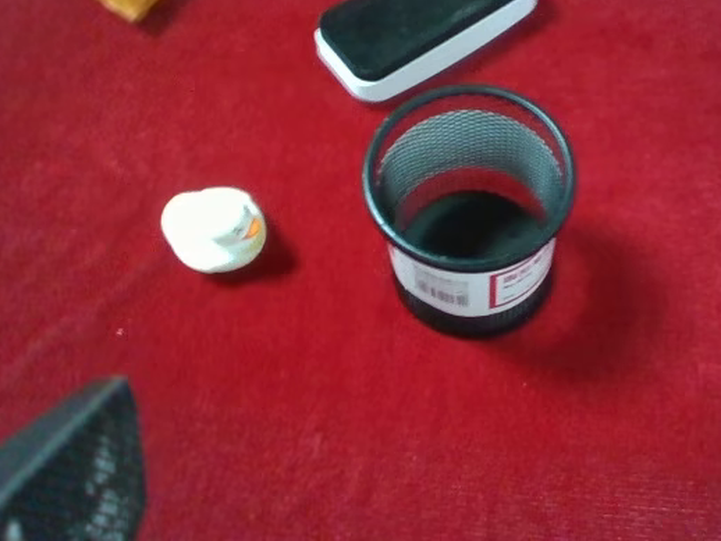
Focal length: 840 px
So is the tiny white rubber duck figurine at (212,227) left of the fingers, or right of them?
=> Left, no doubt.
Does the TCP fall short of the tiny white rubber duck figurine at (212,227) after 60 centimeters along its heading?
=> no
